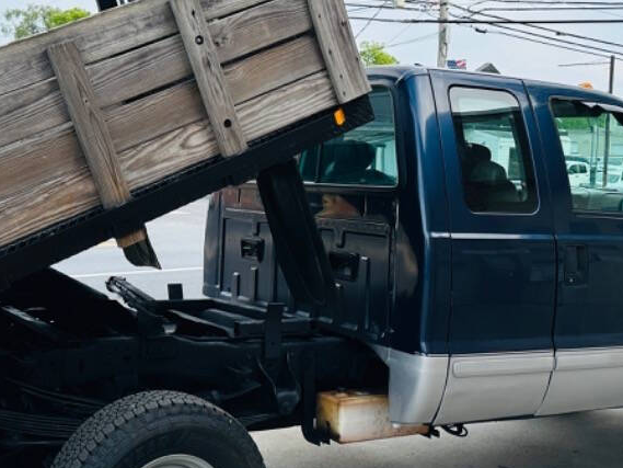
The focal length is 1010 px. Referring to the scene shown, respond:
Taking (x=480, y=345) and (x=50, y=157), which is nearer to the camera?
(x=50, y=157)

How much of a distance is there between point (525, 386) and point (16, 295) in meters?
2.21

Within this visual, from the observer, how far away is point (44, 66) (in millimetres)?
3201

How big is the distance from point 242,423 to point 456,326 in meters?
0.96

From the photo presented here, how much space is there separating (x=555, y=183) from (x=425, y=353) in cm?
103

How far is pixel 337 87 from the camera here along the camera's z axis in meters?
3.63

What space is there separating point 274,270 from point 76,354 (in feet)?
4.22

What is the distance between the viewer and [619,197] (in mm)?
4814

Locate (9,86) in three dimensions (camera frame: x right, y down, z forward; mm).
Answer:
(-957, -468, 3152)

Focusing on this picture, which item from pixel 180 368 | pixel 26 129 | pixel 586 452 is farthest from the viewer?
pixel 586 452

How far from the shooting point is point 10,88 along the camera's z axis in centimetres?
315

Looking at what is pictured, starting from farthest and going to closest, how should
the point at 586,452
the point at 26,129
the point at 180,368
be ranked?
the point at 586,452, the point at 180,368, the point at 26,129

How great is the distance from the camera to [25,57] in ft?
10.4

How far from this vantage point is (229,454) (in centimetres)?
365

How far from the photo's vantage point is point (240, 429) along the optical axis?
12.2 ft

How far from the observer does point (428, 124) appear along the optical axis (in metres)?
4.27

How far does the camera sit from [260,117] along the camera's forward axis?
3.54m

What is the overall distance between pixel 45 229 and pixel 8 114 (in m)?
0.39

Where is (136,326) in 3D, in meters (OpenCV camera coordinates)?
(-0.71, 0.37, 4.09)

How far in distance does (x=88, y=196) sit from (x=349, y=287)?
5.13 ft

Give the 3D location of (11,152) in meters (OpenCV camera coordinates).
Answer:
(-0.95, -0.26, 3.16)

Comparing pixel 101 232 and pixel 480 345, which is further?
pixel 480 345

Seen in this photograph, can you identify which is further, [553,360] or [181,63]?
[553,360]
